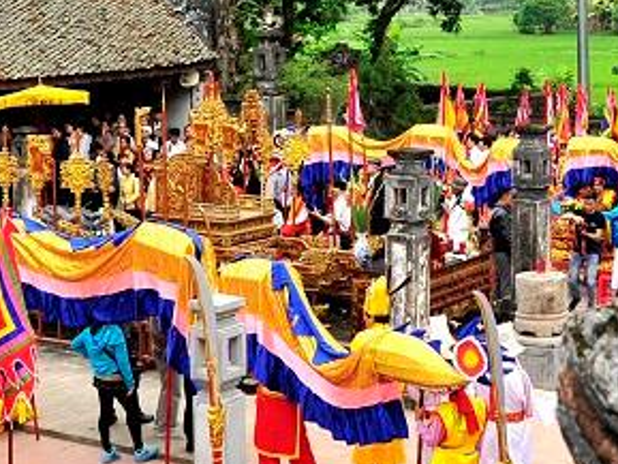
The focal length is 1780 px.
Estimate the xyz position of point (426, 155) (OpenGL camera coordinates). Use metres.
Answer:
(1.14, 0.74, -17.22)

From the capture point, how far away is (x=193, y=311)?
1152cm

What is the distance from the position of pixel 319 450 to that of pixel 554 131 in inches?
416

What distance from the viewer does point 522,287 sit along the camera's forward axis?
1653cm

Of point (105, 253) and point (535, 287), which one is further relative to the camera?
point (535, 287)

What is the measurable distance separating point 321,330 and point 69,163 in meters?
7.53

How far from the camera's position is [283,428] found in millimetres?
12521

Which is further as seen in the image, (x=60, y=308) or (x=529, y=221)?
(x=529, y=221)

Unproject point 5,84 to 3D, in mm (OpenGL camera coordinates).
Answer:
(-4497, 2184, -26368)

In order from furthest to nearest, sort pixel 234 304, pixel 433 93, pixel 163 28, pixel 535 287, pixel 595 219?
pixel 433 93
pixel 163 28
pixel 595 219
pixel 535 287
pixel 234 304

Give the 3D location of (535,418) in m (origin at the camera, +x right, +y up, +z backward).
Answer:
(1.80, -1.48, -14.12)

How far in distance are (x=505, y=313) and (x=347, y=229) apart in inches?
96.6

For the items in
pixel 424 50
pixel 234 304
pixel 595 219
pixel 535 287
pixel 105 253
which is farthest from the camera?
pixel 424 50

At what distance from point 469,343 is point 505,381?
13.5 inches

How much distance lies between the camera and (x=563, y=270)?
66.2ft

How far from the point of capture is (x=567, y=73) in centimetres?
4480

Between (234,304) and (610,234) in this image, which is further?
(610,234)

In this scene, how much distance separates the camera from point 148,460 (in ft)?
47.0

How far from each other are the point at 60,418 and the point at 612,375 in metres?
12.8

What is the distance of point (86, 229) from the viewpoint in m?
17.5

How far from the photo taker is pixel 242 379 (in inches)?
438

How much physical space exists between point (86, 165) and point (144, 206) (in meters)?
0.84

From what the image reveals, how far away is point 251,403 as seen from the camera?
52.1 ft
